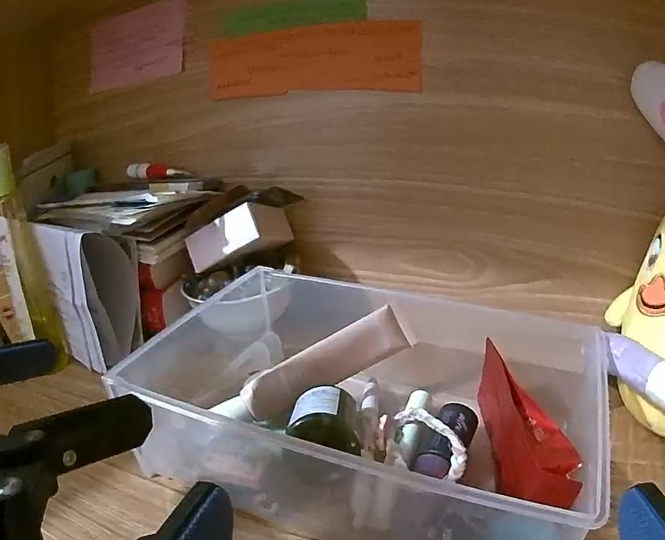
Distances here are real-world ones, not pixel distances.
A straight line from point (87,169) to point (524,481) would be 0.569 m long.
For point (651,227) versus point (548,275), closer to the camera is point (651,227).
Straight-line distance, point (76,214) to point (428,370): 0.338 m.
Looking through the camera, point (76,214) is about 0.381 m away.
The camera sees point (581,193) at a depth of 0.338 m.
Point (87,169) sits 0.518 m from the camera.
